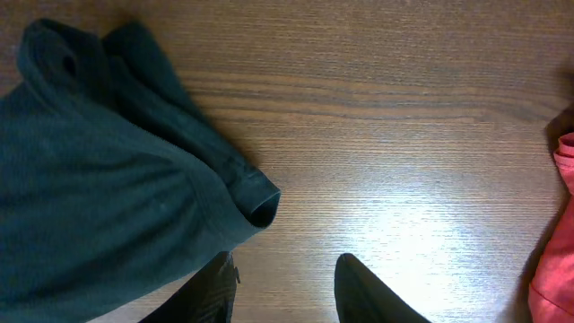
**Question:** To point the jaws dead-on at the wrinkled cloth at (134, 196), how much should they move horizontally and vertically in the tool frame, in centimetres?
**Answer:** left 11.8 cm; down 4.9 cm

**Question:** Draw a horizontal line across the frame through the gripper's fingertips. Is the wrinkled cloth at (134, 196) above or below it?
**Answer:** above

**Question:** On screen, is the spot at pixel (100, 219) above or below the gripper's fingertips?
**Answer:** above

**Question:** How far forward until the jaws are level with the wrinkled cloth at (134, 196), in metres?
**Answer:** 0.123 m

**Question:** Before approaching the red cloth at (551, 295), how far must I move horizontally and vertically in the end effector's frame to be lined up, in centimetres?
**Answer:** right 24.5 cm; down 15.2 cm

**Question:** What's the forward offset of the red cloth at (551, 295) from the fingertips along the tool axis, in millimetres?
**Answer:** 121 mm

